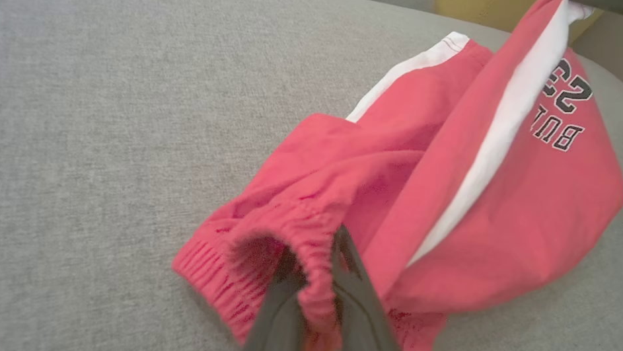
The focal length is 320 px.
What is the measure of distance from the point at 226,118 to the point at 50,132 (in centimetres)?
7.7

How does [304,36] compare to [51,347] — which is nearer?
[51,347]

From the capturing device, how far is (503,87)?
0.494ft

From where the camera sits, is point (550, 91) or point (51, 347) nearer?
point (51, 347)

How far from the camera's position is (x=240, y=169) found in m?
0.158

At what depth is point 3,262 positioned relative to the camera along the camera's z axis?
0.358ft

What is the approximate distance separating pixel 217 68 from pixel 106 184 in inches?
3.73

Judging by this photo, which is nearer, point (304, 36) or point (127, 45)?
point (127, 45)

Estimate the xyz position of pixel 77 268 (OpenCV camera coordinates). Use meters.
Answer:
(-0.085, 0.034, 0.115)

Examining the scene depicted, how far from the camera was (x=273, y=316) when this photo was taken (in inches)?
2.60

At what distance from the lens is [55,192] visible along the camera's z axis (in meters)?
0.128

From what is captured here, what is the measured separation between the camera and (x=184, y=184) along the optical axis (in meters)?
0.146

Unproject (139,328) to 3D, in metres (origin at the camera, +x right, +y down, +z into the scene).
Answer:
(-0.061, 0.054, 0.110)

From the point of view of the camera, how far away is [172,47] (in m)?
0.197

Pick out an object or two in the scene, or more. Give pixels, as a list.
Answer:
- garment (490, 190)

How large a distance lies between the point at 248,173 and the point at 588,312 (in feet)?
0.713

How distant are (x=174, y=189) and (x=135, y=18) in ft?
0.418

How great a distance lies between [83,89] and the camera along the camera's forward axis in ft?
0.527
